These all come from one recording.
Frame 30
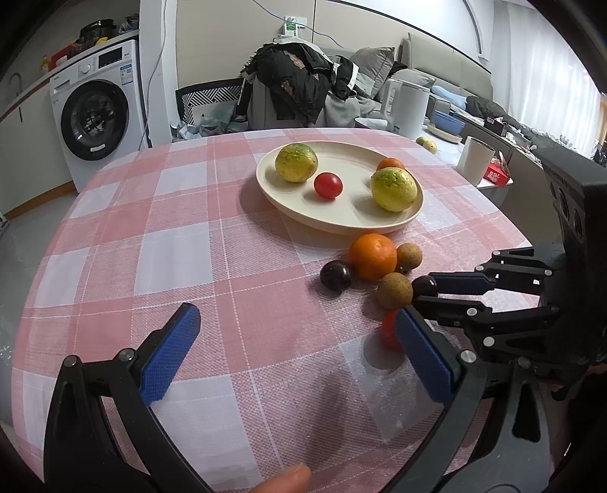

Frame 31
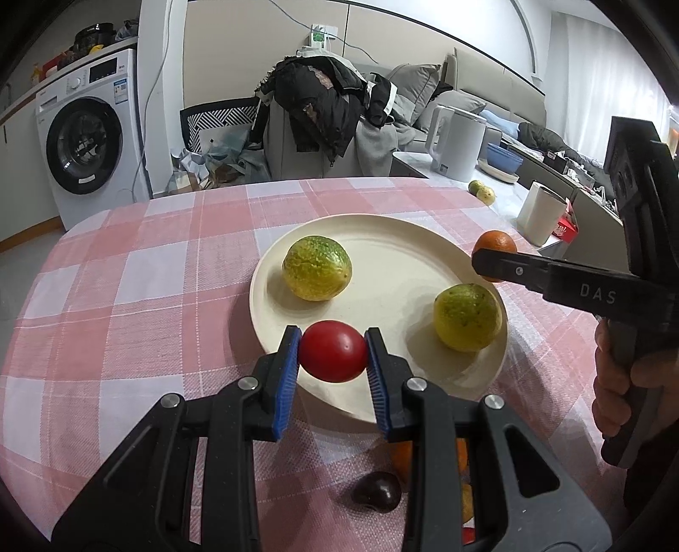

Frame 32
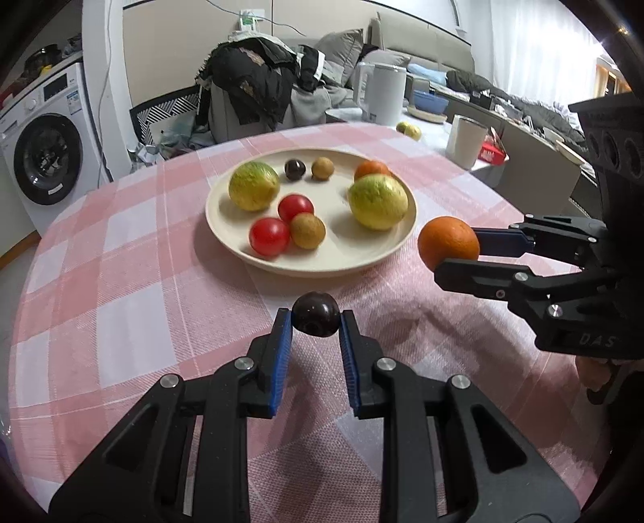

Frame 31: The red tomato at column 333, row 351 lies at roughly 11.1cm from the camera.
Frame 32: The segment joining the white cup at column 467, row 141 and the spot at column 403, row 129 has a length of 20.1cm.
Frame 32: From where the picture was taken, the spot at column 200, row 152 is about 37.3cm away.
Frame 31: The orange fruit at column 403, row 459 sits 10.7cm from the camera.
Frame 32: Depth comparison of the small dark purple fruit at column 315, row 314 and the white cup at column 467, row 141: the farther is the white cup.
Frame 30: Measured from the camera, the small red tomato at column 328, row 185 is 25.4cm away.
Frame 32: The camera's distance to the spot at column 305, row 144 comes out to 37.5cm.
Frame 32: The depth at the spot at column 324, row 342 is 16.0cm.
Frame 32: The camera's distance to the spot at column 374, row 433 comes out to 11.6cm.
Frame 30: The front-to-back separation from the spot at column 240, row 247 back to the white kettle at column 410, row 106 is 48.0cm.
